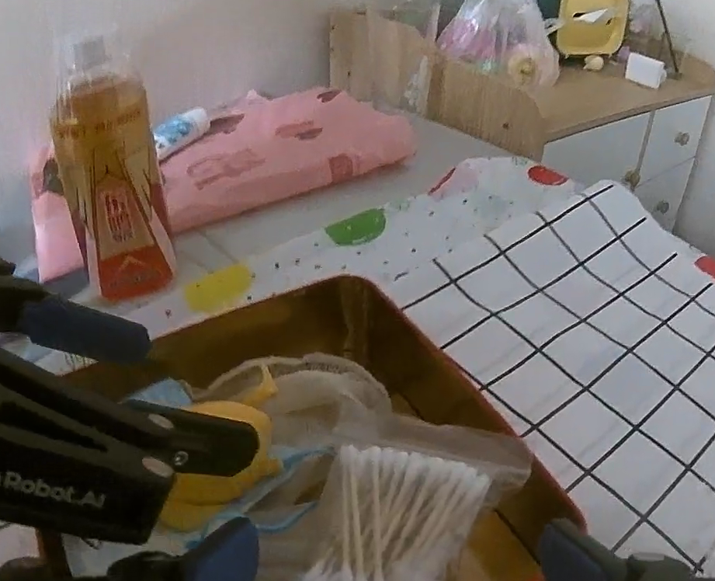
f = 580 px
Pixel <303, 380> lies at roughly 0.26m from the camera.
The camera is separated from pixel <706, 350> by 0.33m.
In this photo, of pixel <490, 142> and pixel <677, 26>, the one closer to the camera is pixel <490, 142>.
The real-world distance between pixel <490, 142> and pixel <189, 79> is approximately 0.36m.
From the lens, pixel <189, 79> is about 0.66m away.
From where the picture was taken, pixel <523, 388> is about 0.31m away.
